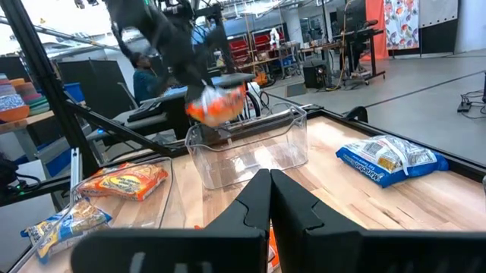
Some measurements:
The lateral correction needed for the packet at pixel (389, 158) is to the right.
The remaining forward travel before the fingers are even with the packet at pixel (389, 158) is 27.0 centimetres.
